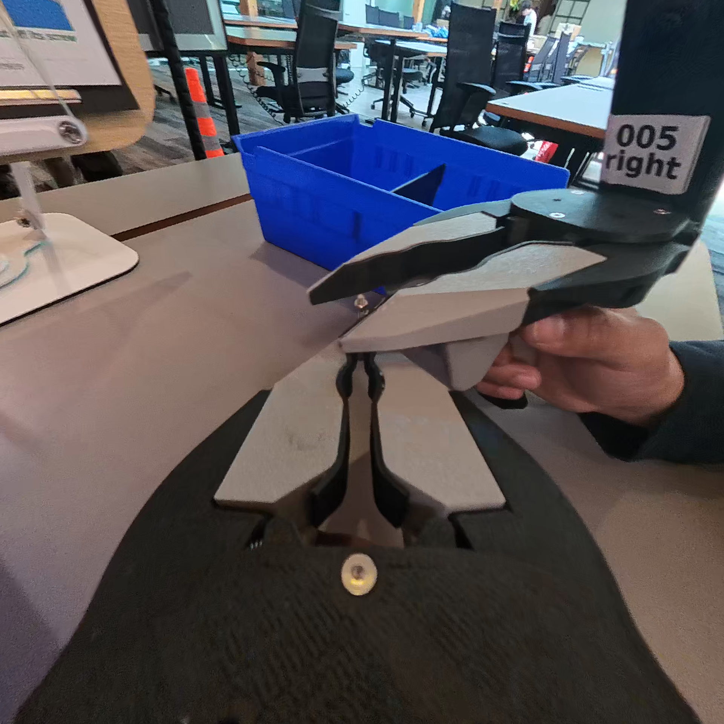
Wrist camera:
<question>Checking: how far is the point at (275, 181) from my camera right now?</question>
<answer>Approx. 0.290 m</answer>
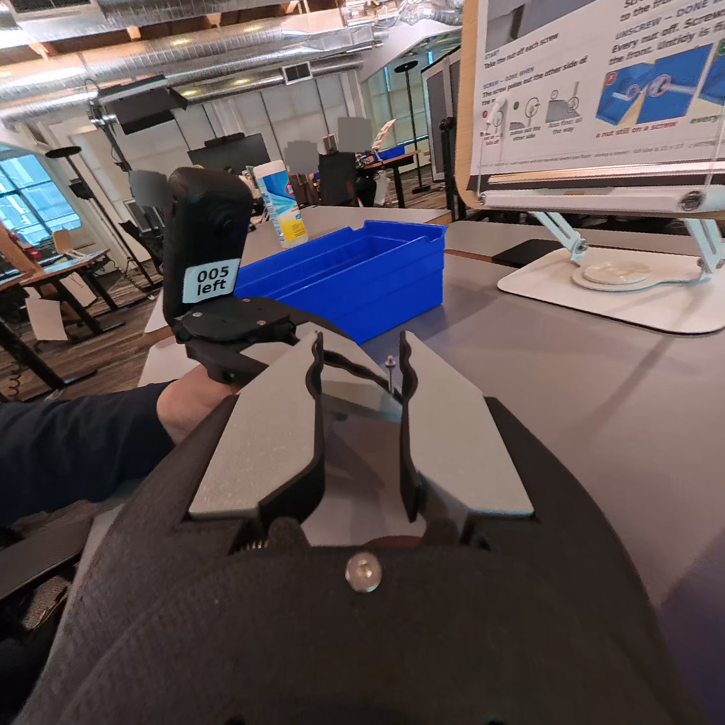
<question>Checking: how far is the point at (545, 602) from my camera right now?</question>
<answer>Approx. 0.046 m</answer>
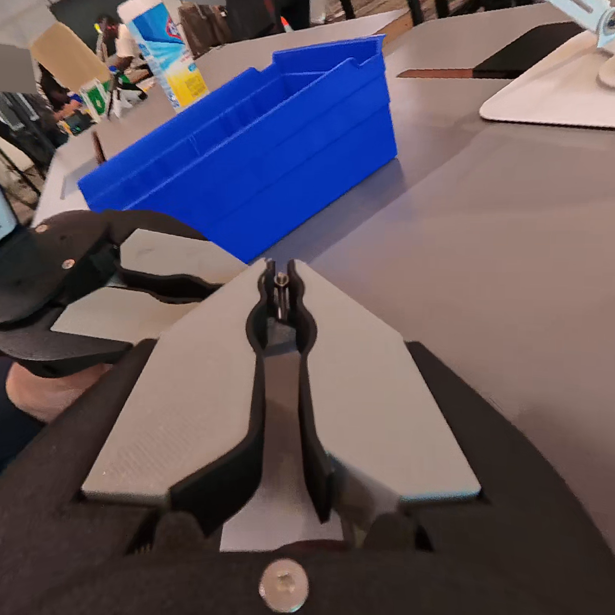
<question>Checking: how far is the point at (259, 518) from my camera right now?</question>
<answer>Approx. 0.198 m</answer>
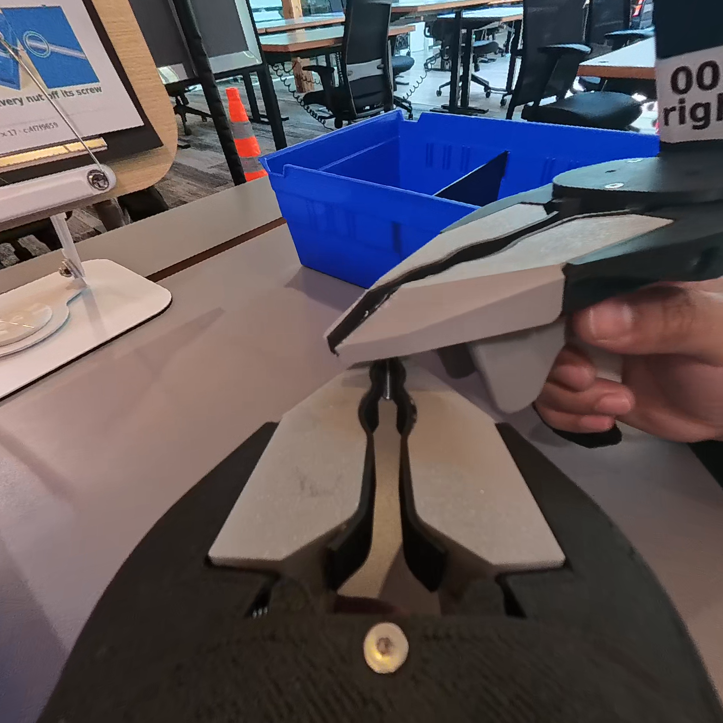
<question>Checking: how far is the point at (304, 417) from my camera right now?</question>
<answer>Approx. 0.098 m</answer>
